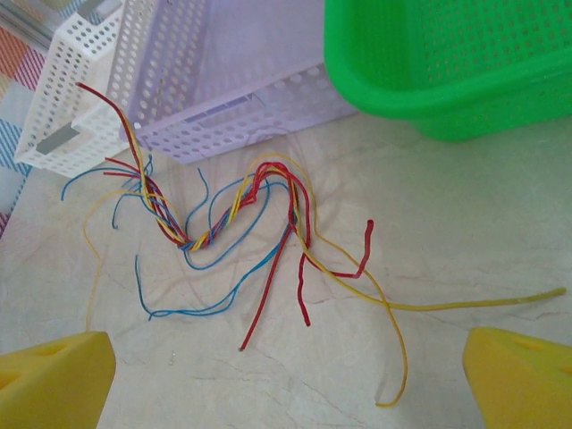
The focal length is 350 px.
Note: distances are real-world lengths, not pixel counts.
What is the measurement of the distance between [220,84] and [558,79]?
362 millimetres

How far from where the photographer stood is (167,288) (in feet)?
1.185

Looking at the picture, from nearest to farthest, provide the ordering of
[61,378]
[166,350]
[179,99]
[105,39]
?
[61,378] → [166,350] → [179,99] → [105,39]

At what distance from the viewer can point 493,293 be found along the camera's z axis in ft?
0.694

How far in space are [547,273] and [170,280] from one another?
0.316 metres

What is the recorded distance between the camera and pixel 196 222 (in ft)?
1.224

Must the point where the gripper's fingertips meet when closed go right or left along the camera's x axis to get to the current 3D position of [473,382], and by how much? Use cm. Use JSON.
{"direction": "right", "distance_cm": 4.8}

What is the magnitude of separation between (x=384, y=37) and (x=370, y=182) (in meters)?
0.111

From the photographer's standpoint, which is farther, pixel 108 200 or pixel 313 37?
pixel 108 200

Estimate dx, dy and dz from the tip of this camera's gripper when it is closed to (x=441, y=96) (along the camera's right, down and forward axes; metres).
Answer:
(0.075, -0.092, 0.075)

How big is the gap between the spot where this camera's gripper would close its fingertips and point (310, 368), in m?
0.180

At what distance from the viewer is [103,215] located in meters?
0.476

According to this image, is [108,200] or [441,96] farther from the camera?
[108,200]

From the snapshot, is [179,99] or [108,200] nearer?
[179,99]

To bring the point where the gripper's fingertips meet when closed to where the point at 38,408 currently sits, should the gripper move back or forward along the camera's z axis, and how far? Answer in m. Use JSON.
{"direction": "back", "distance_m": 0.024}

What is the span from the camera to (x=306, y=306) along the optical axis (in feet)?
0.896

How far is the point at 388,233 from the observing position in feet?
0.852

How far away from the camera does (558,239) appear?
0.204 metres

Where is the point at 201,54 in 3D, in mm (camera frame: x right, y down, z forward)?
(-110, -220, 477)

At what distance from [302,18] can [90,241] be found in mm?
389

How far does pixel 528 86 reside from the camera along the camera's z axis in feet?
0.509

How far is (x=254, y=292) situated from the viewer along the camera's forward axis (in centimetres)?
30.3

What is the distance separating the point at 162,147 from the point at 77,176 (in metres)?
0.270

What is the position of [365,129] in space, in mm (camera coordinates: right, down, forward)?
(72, -75, 303)

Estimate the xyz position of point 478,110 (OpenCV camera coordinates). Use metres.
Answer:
(0.113, -0.061, 0.201)

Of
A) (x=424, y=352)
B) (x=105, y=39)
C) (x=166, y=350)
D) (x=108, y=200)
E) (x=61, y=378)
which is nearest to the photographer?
(x=61, y=378)

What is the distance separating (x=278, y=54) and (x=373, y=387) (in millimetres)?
346
